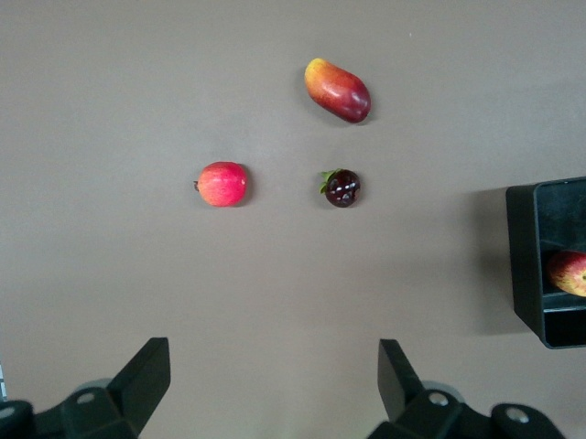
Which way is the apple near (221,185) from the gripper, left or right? left
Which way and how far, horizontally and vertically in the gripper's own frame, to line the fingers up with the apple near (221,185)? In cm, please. left 10.9 and up 8.8
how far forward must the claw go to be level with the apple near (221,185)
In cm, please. 41.0
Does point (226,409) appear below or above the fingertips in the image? below
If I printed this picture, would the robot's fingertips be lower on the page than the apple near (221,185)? yes
